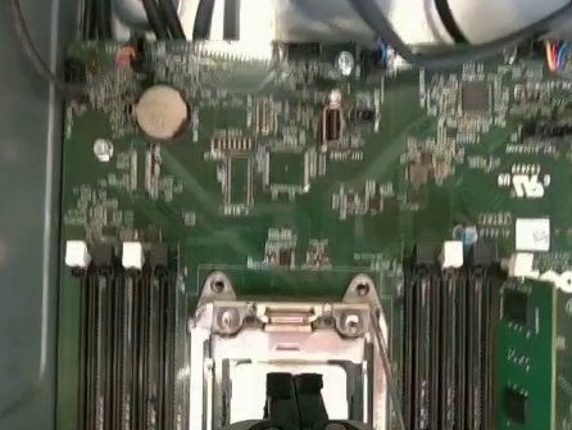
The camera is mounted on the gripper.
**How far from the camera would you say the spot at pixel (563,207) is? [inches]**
7.9 inches

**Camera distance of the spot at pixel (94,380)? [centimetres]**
19.2 centimetres

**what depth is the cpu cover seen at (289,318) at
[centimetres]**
19.2 centimetres

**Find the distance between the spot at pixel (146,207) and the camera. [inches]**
7.7 inches

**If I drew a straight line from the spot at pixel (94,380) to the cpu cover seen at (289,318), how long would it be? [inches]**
3.1 inches

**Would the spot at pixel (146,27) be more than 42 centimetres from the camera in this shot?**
nope

